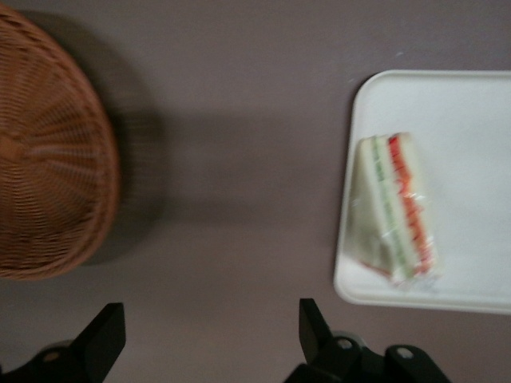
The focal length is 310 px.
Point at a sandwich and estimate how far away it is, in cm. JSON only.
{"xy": [395, 209], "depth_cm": 30.0}
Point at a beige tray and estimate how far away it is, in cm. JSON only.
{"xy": [471, 119], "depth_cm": 31.1}
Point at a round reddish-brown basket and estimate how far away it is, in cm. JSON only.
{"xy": [48, 159], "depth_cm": 35.0}
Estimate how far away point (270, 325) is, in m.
0.415
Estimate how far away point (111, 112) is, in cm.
34.2
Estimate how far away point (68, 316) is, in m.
0.442
